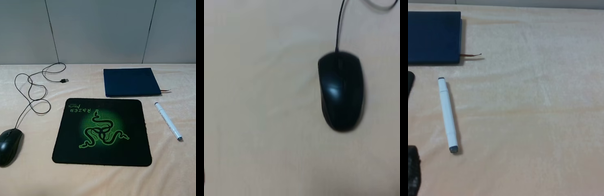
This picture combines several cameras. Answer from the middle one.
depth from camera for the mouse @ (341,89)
12.7 inches.
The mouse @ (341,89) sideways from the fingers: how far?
2.3 inches right.
